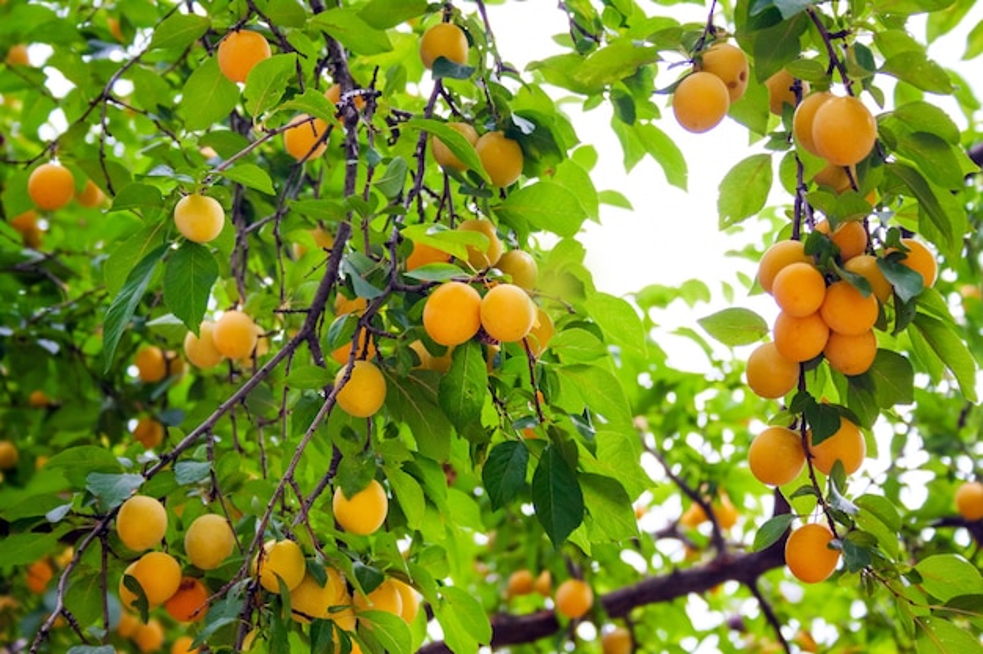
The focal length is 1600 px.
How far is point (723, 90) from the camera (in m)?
0.779
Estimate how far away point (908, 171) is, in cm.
75.2
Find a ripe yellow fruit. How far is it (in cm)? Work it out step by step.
Position in the image: (844, 130)
Edges: (840, 98), (848, 165)
Size in pixels = sqrt((848 - 840)^2 + (165 - 98)^2) = 67 px
True size: about 3.1 cm
Depth = focal length * true size / size in pixels = 1600 * 3.1 / 67 = 74.0 cm
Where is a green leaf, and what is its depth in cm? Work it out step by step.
Position in the image: (127, 305)
Edges: (102, 366), (159, 247)
Size in pixels = sqrt((159 - 102)^2 + (366 - 247)^2) = 132 px
True size: about 6.3 cm
Depth = focal length * true size / size in pixels = 1600 * 6.3 / 132 = 76.4 cm
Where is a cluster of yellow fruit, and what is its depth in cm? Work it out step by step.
Position in the image: (825, 308)
Edges: (748, 385), (902, 239)
Size in pixels = sqrt((902 - 748)^2 + (385 - 239)^2) = 212 px
True size: about 9.8 cm
Depth = focal length * true size / size in pixels = 1600 * 9.8 / 212 = 74.0 cm
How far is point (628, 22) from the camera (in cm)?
93.4
